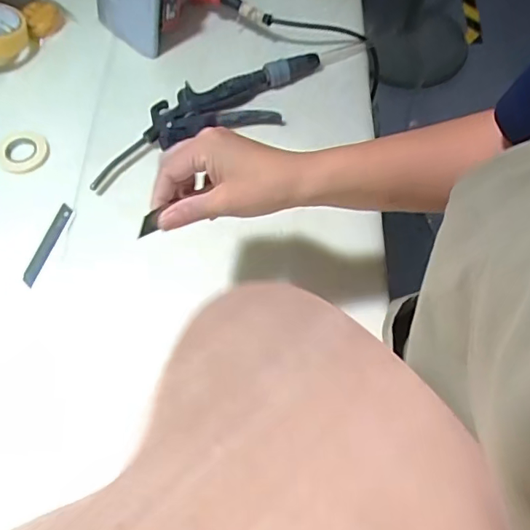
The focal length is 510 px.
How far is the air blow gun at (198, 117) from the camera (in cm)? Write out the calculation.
Edge pixels: (90, 188), (318, 55)
Actual span ≈ 30.9 cm
Span in pixels = √((318 − 90)² + (188 − 55)²) = 264 px
Distance from the camera = focal length × actual span ÷ span in pixels = 510 × 30.9 ÷ 264 = 59.7 cm
